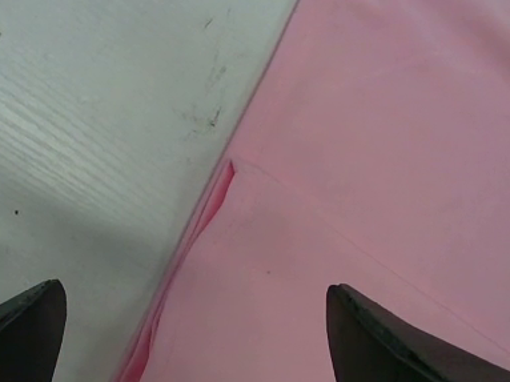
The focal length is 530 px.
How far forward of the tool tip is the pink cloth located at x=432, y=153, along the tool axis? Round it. 0.15 meters
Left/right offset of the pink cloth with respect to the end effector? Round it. right 0.13 meters
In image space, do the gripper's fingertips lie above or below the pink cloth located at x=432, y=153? below
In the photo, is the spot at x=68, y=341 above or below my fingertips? below
